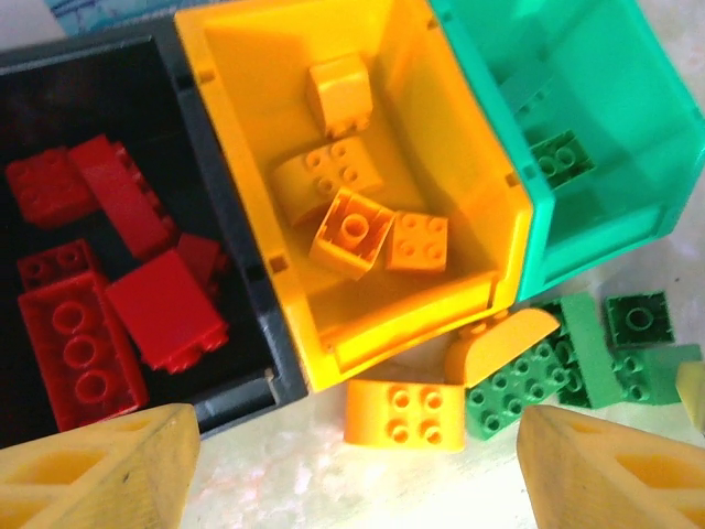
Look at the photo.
If the robot moves its gripper to the right, does the gripper move toward the loose orange brick at pixel 402,414?
Answer:
Yes
Given that the dark green brick at pixel 560,158 won't move, must the loose orange brick at pixel 402,414 go left or right to reach it?
Answer:
Right
Which way across the photo must the orange-yellow bin at pixel 410,322 be dragged so that it reaches the dark green brick at pixel 560,158? Answer right or left.
Answer:
Right
If the dark green brick at pixel 560,158 were slid to the orange-yellow bin at pixel 410,322, which way would it move in the image, down or up?
Answer:
Down
On screen, is the orange-yellow bin at pixel 410,322 positioned down or up compared with the loose orange brick at pixel 402,414?
Answer:
Up
